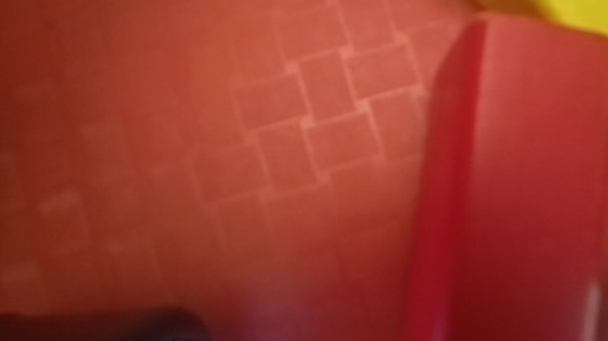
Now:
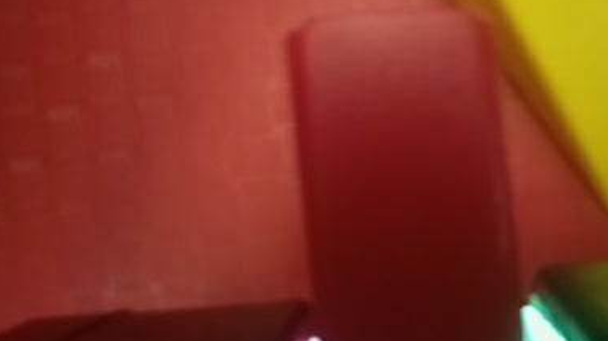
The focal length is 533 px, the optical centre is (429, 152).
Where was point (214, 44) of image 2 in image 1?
[162, 51]
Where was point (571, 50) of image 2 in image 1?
out of view
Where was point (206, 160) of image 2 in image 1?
[170, 187]
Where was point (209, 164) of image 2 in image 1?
[175, 192]
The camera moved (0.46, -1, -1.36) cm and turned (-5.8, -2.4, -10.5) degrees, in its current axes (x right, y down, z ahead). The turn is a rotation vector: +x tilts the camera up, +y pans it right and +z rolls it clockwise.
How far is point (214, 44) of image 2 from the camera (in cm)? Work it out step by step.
Match in image 1: (162, 51)
Lens distortion: small
Corrected for the turn = (162, 51) rotated by (5.8, 2.4, 10.5) degrees = (210, -49)
Disparity in y = -49 - 44 = -93 px
Pixels from centre = -49 - 152 = -201 px
Depth = (focal length * move down - pixels from centre * move ahead) / disparity = (533 * (-1) - (-201) * (-1.36)) / (-93) = (-533 - 273.36) / (-93) = -806.36 / (-93) = 8.7 cm
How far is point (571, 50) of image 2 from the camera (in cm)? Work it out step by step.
Match in image 1: out of view, so can't triangulate
Depth ≈ 7.6 cm
